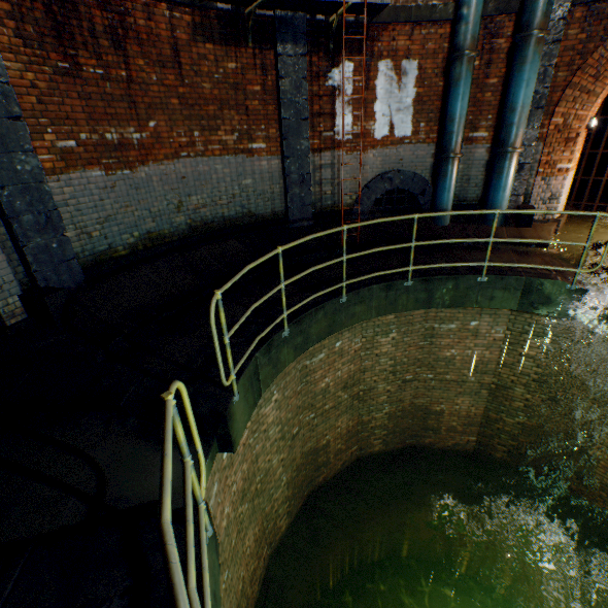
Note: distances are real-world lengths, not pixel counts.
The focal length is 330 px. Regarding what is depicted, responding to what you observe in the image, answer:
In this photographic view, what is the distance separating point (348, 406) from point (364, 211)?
5.10m

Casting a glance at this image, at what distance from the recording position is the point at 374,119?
816 cm

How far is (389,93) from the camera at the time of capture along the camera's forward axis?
26.1ft

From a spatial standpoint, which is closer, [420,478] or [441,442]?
[441,442]

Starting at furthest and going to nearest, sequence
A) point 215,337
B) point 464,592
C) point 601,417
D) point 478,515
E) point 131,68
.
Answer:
point 464,592 → point 478,515 → point 601,417 → point 131,68 → point 215,337

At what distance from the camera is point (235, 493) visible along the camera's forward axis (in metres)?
4.77

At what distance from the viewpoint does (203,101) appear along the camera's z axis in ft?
21.5

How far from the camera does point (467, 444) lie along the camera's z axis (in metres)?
8.61

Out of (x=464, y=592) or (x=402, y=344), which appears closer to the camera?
(x=402, y=344)

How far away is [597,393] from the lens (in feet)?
21.3

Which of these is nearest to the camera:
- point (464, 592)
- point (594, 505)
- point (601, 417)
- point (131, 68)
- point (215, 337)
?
point (215, 337)

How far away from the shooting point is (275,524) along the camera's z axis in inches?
260

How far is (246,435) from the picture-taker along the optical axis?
503 cm

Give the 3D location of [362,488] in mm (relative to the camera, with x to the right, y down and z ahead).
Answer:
(1644, 5221, 9261)

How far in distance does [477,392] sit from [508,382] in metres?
0.70

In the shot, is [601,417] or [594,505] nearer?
[601,417]

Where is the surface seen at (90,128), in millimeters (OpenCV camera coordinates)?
(-3393, -2786, 5255)

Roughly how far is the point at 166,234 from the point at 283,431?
14.9 ft

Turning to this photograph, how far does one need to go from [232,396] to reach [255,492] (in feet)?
9.39

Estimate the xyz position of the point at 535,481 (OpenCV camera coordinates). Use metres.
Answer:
(5.69, 4.38, 8.08)

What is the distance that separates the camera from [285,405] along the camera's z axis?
5956mm

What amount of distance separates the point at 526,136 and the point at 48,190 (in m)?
9.68

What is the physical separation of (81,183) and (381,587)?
13892 millimetres
